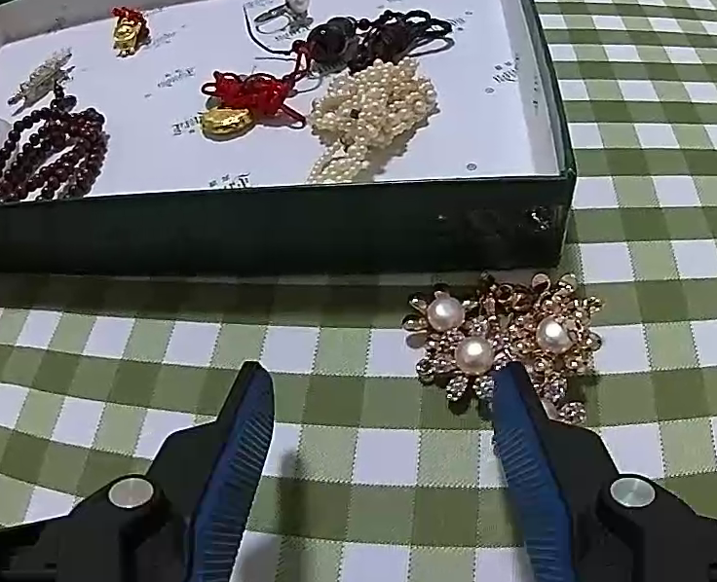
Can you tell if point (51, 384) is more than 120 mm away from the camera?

Yes

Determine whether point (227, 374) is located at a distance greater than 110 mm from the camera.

Yes

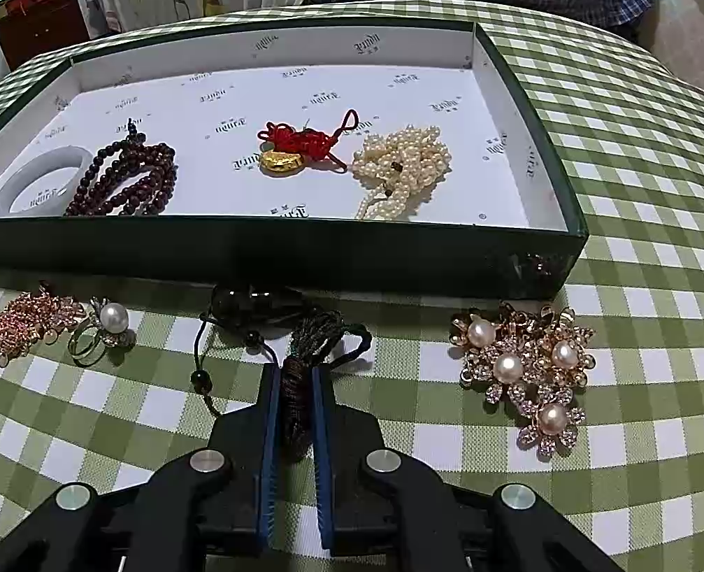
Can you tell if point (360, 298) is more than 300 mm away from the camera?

No

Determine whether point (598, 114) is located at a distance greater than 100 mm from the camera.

Yes

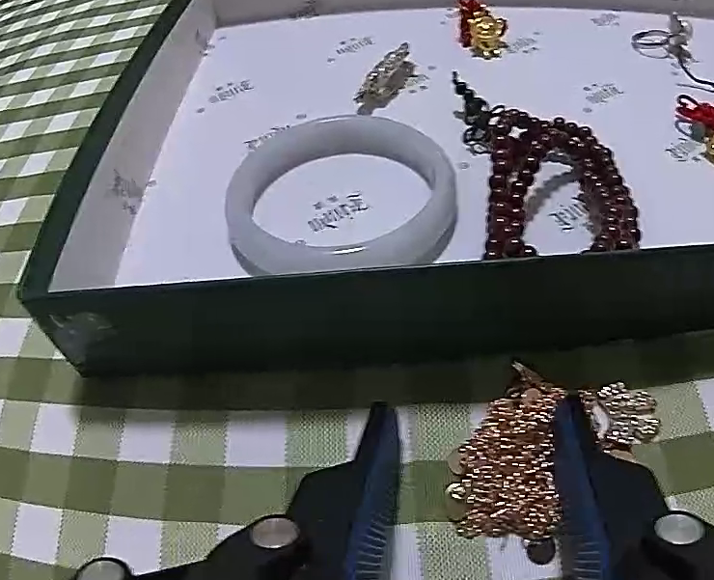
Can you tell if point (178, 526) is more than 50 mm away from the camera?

Yes

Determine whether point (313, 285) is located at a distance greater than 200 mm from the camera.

No

